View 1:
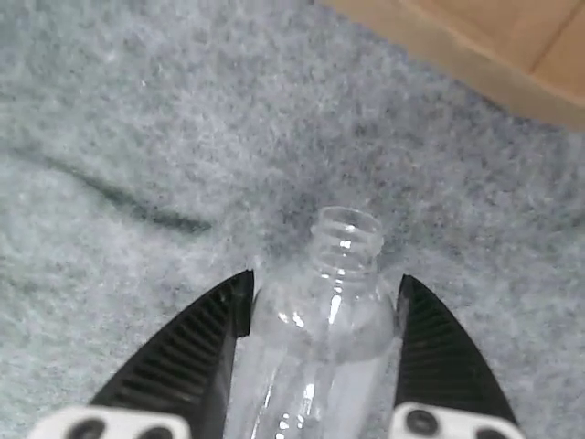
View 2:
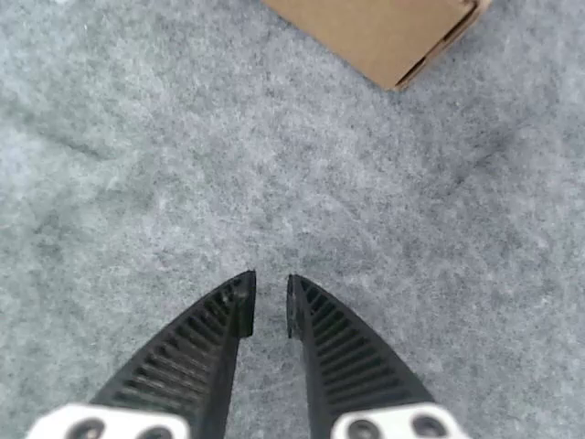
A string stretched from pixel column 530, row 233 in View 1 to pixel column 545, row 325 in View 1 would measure four centimetres.
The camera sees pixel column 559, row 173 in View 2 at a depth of sixteen centimetres.
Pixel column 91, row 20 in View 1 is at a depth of twelve centimetres.
